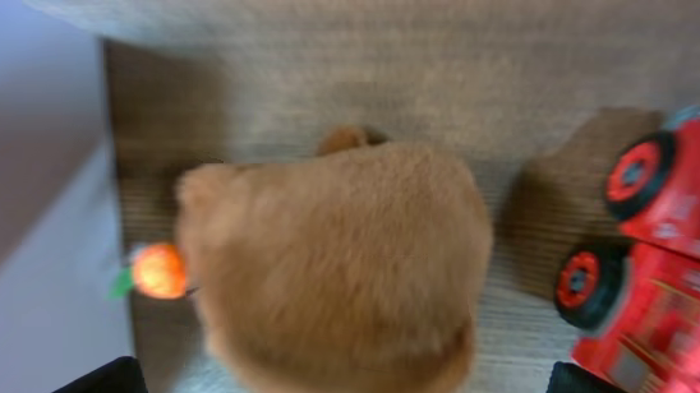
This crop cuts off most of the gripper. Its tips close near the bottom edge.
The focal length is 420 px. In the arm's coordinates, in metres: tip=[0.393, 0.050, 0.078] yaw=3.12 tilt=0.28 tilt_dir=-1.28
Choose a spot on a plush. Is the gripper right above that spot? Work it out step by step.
Plush: pixel (336, 241)
Where the gripper would land: (345, 375)
Gap right in the picture ≈ -0.004 m
Gap up in the picture ≈ 0.030 m
Picture right, in the arm's axes = (cos(yaw), sin(yaw)) = (cos(3.12), sin(3.12)) = (-1.000, 0.022)
Picture up, in the arm's axes = (-sin(yaw), cos(yaw)) = (-0.022, -1.000)
Move = gap right × picture right + gap up × picture up = -0.004 × (-1.000, 0.022) + 0.030 × (-0.022, -1.000) = (0.003, -0.030) m
Goal = tip + move = (0.393, 0.050) + (0.003, -0.030) = (0.396, 0.020) m
Length of the move = √(0.003² + (-0.030)²) = 0.030 m
Lined up (within 0.02 m)? 0.030 ≥ 0.02, so no
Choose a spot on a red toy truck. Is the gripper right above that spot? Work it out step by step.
Red toy truck: pixel (657, 297)
Where the gripper would land: (345, 375)
Gap right in the picture ≈ 0.092 m
Gap up in the picture ≈ 0.010 m
Picture right, in the arm's axes = (cos(yaw), sin(yaw)) = (cos(3.12), sin(3.12)) = (-1.000, 0.022)
Picture up, in the arm's axes = (-sin(yaw), cos(yaw)) = (-0.022, -1.000)
Move = gap right × picture right + gap up × picture up = 0.092 × (-1.000, 0.022) + 0.010 × (-0.022, -1.000) = (-0.092, -0.008) m
Goal = tip + move = (0.393, 0.050) + (-0.092, -0.008) = (0.301, 0.042) m
Length of the move = √((-0.092)² + (-0.008)²) = 0.092 m
Lined up (within 0.02 m)? 0.092 ≥ 0.02, so no
